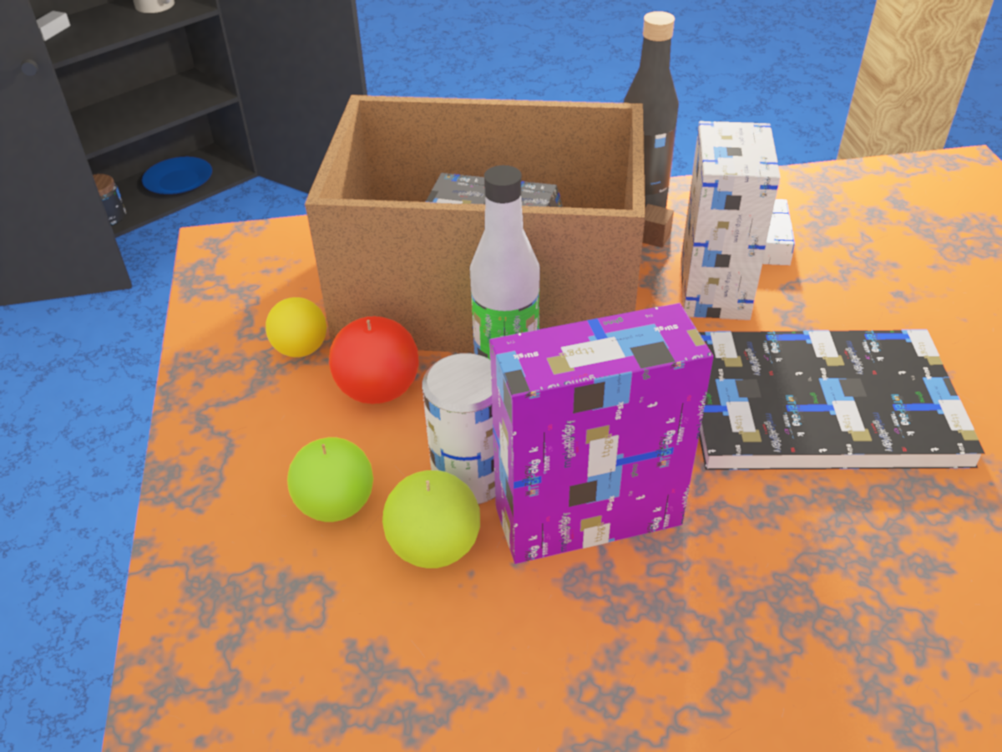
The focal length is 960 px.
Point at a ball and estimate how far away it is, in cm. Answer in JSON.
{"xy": [296, 327], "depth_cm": 91.9}
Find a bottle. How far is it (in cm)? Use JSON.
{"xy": [656, 106], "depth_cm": 101.2}
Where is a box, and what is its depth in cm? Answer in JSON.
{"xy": [596, 429], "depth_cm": 68.7}
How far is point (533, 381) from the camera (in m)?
0.652
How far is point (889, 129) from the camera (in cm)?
208.7
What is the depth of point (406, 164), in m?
1.035
